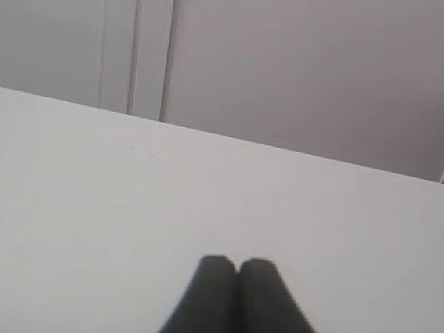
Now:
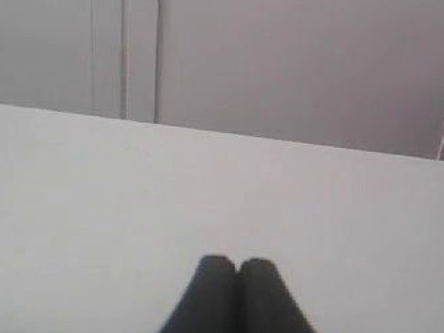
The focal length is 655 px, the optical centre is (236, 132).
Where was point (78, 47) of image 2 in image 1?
[88, 34]
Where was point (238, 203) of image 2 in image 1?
[240, 213]
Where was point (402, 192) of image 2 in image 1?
[407, 214]
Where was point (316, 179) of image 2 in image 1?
[321, 194]
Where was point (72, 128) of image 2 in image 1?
[78, 121]
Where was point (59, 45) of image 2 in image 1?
[70, 31]
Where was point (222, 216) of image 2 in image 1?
[223, 226]
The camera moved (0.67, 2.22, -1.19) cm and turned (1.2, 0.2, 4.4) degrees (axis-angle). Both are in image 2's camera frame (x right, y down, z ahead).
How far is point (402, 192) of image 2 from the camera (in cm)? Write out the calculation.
Match in image 1: (407, 214)
Lens distortion: small
Corrected for the turn = (407, 214) rotated by (-1.2, -0.2, -4.4) degrees = (411, 215)
Disparity in y = 215 - 192 = 23 px
Pixels from centre = 215 - 132 = 83 px
Depth = (focal length * move down - pixels from centre * move ahead) / disparity = (655 * 2.22 - 83 * (-1.19)) / 23 = (1454.1 - (-98.77)) / 23 = 1552.87 / 23 = 67.5 cm
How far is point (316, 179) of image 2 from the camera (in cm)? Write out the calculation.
Match in image 1: (321, 194)
Lens distortion: small
Corrected for the turn = (321, 194) rotated by (-1.2, -0.2, -4.4) degrees = (324, 201)
Disparity in y = 201 - 179 = 22 px
Pixels from centre = 201 - 132 = 69 px
Depth = (focal length * move down - pixels from centre * move ahead) / disparity = (655 * 2.22 - 69 * (-1.19)) / 22 = (1454.1 - (-82.11)) / 22 = 1536.21 / 22 = 69.8 cm
